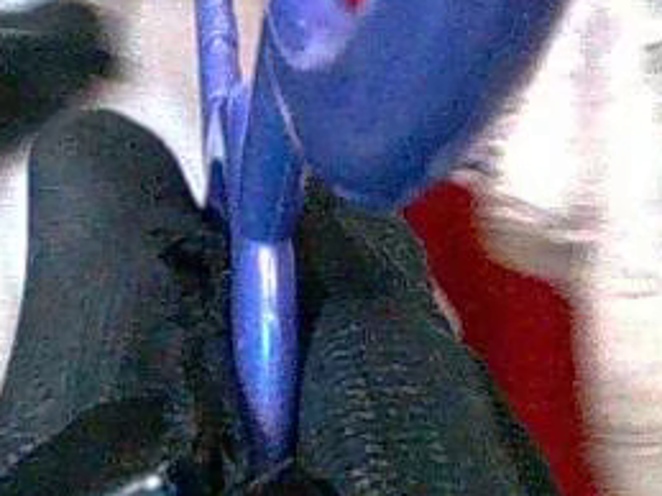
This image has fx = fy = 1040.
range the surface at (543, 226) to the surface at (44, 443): 460 mm
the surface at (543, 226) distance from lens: 507 mm
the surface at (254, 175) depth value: 72 mm
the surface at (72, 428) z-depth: 61 mm
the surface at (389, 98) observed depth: 61 mm
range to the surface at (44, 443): 61 mm
